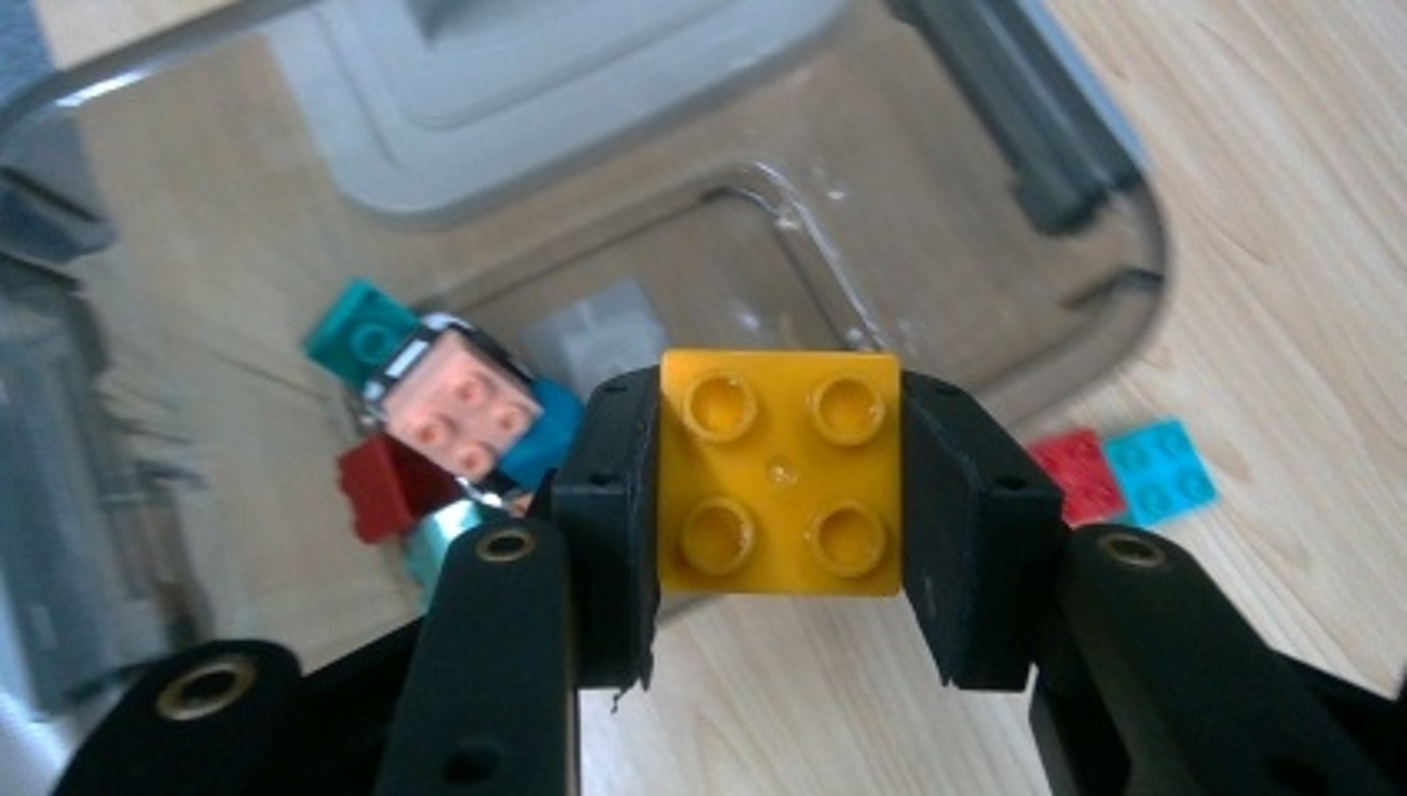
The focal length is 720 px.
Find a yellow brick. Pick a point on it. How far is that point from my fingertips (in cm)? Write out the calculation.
Where the fingertips would meet: pixel (759, 438), depth ≈ 11.2 cm
Yellow brick: pixel (778, 422), depth ≈ 10.1 cm
Ahead = object depth - fingertip depth = 10.1 - 11.2 = -1.1 cm
Right of the fingertips ≈ 0.2 cm
Down from the fingertips ≈ -0.3 cm
Distance = √(ahead² + right² + down²) = √((-1.1)² + 0.2² + (-0.3)²) = 1.2 cm
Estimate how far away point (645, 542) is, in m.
0.084
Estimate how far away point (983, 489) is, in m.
0.074
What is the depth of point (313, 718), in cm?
6.2
